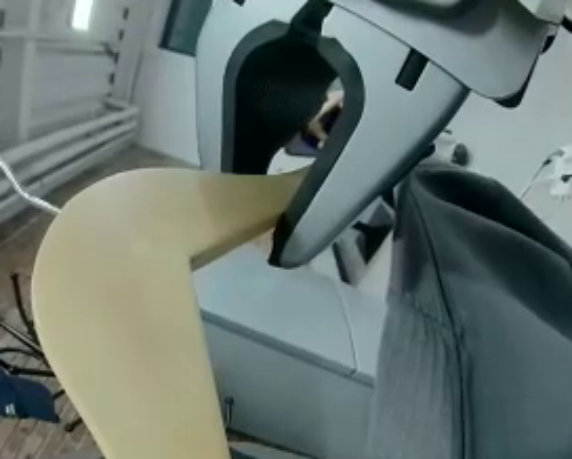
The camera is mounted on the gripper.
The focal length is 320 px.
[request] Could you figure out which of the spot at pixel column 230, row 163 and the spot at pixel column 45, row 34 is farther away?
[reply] spot at pixel column 45, row 34
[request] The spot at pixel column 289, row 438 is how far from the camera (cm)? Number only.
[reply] 115.9
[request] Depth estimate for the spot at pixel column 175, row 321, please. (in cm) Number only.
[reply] 9.0
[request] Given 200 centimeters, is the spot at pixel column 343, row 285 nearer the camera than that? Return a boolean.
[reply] true
